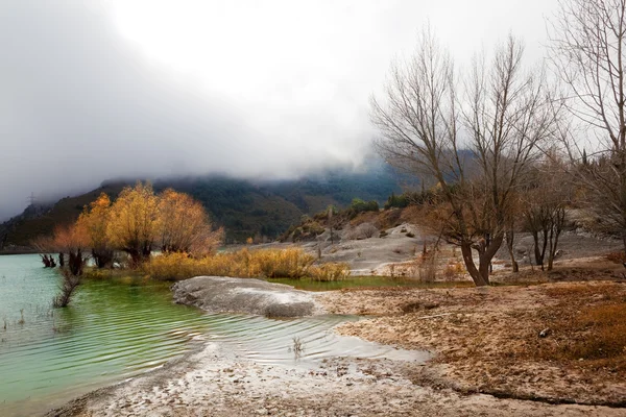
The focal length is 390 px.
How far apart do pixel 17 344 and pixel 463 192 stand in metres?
18.7

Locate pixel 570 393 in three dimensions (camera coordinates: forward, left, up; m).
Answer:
(5.39, -3.56, -2.56)

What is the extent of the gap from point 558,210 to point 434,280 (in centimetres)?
945

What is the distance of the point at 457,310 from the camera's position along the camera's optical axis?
1258 cm

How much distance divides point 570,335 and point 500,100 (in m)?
13.5

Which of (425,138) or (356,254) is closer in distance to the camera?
(425,138)

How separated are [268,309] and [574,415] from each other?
1235 cm

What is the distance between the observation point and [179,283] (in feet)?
85.5

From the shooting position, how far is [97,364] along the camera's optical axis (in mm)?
9508

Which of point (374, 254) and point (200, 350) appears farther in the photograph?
point (374, 254)

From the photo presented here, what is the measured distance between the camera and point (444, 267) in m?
33.4

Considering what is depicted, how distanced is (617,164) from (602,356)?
411cm

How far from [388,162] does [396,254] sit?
2711 centimetres

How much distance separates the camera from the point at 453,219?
20531mm

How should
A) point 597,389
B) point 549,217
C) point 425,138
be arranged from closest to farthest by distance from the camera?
point 597,389, point 425,138, point 549,217

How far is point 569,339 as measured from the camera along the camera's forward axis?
7.61 metres

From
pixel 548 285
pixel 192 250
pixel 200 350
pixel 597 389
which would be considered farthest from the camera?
pixel 192 250

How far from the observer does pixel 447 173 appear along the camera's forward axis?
64.2 feet

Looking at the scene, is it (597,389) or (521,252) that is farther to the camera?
(521,252)

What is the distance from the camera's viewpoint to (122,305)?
20.2 m

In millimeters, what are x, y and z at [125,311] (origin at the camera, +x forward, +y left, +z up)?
(18406, 8847, -4855)

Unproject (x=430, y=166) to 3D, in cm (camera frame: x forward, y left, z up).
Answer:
(1952, -588, 212)

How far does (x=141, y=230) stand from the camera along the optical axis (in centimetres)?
4081
